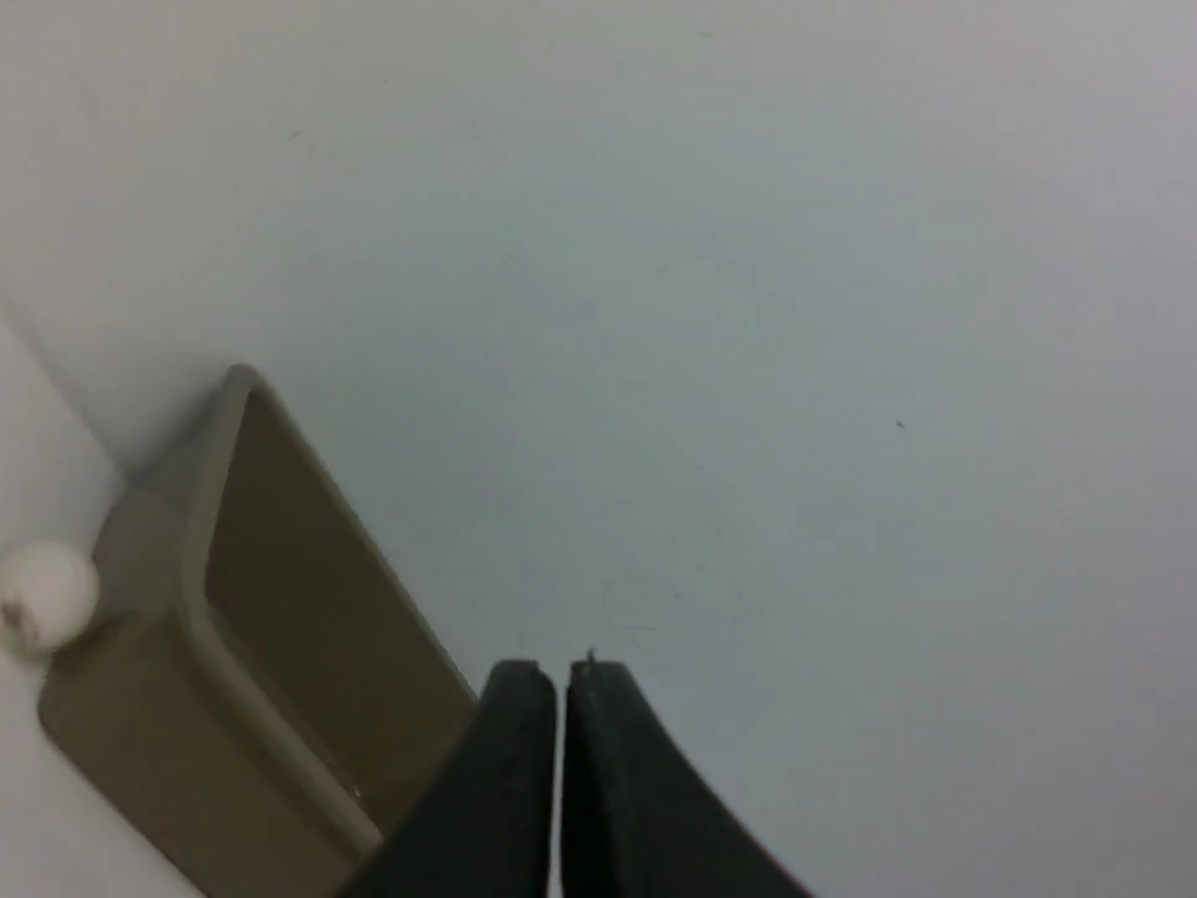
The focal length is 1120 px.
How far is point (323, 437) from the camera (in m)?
0.610
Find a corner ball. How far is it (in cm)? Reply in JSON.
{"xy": [40, 598], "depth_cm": 43.1}
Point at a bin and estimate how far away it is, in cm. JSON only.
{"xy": [191, 586], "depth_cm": 40.8}
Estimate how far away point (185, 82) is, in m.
0.512
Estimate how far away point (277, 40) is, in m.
0.504
